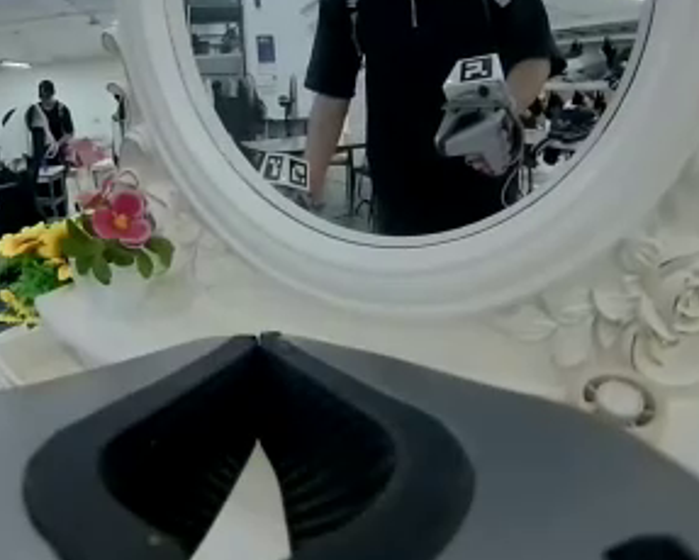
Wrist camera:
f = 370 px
<question>Estimate the camera's range to the point at (490, 310).
1) 123 centimeters
2) 253 centimeters
3) 60 centimeters
4) 29 centimeters</question>
<answer>4) 29 centimeters</answer>
<question>farther from camera: the point at (142, 98) than the point at (174, 269)?
1) Yes
2) No</question>
<answer>2) No</answer>
<question>Tell me the distance between the camera and the point at (361, 281).
1) 32 centimeters
2) 17 centimeters</question>
<answer>1) 32 centimeters</answer>
<question>Let me check the distance from the point at (361, 281) to the point at (152, 183).
1) 12 centimeters
2) 25 centimeters
3) 17 centimeters
4) 37 centimeters</question>
<answer>2) 25 centimeters</answer>
<question>Are the camera and the point at (237, 247) more than 80 centimeters apart?
1) Yes
2) No</question>
<answer>2) No</answer>
<question>Say the depth of the point at (152, 183).
1) 268 centimeters
2) 70 centimeters
3) 36 centimeters
4) 137 centimeters</question>
<answer>3) 36 centimeters</answer>
